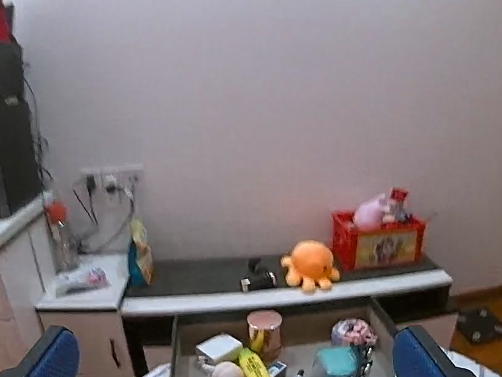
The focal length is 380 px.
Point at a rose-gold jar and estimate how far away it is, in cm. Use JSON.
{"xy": [265, 326], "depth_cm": 46.7}
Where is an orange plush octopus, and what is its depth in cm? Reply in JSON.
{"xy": [308, 263], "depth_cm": 124.0}
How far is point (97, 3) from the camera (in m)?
1.19
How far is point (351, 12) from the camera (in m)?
1.26
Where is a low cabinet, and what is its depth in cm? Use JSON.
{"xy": [285, 288], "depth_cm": 125.4}
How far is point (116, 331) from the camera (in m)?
1.16
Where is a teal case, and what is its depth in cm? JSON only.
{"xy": [334, 363], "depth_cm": 40.8}
